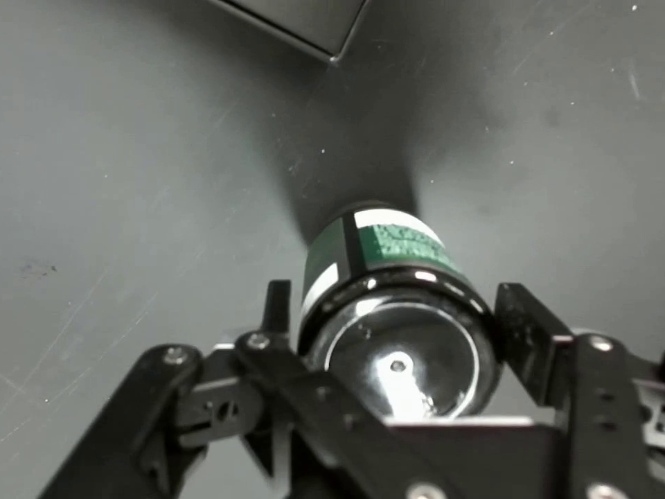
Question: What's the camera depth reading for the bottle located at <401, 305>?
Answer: 5.7 inches

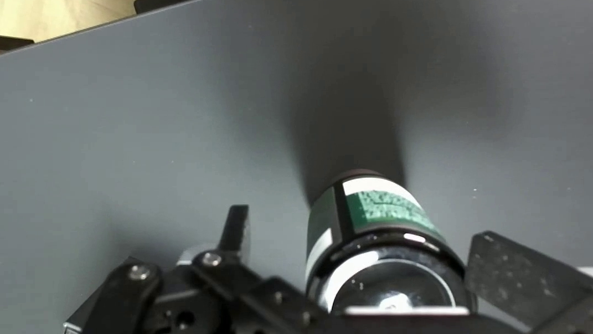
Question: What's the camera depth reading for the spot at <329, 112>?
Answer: 9.7 inches

